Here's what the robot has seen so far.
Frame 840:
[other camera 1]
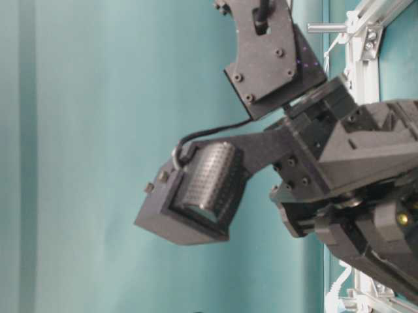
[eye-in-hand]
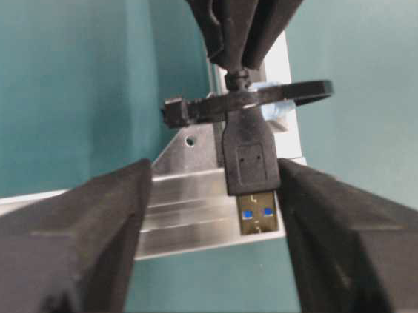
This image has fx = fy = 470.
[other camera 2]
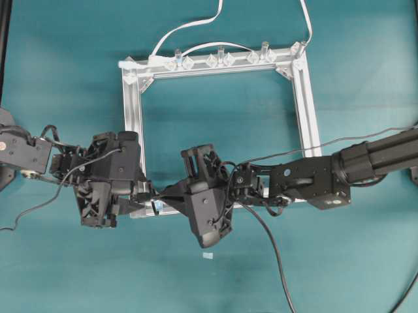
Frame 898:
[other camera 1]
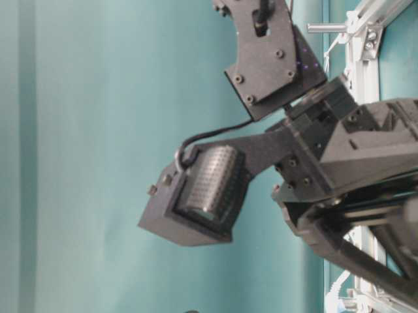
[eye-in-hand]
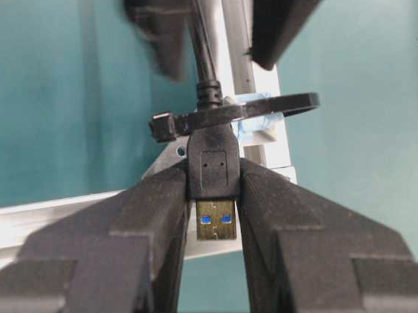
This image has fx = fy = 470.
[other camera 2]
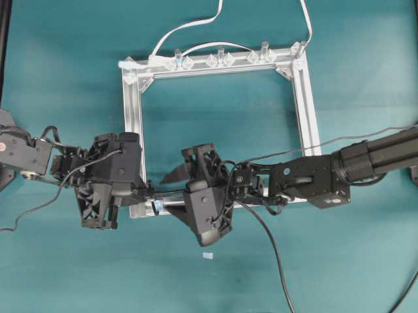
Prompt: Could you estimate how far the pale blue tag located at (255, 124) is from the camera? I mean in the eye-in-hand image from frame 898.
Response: Close to 17.8 cm.

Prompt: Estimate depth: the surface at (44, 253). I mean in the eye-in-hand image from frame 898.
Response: 8.8 cm or so.

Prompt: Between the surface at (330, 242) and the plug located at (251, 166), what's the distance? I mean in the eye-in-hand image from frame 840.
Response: 4.2 cm or so.

